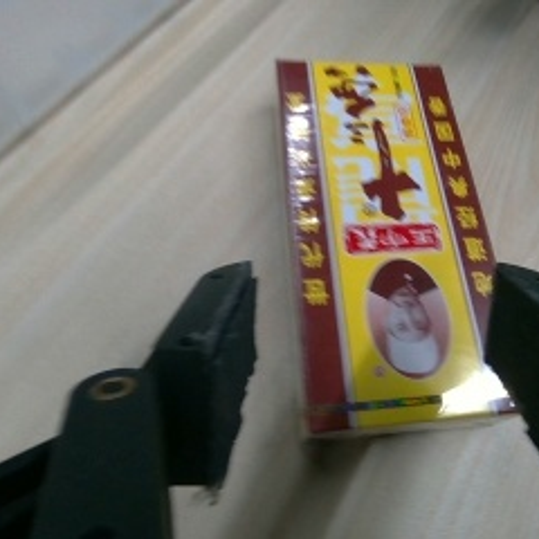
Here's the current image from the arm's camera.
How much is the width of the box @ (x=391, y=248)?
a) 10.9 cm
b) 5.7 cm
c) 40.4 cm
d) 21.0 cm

b

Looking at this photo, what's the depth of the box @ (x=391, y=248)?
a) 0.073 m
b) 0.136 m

b

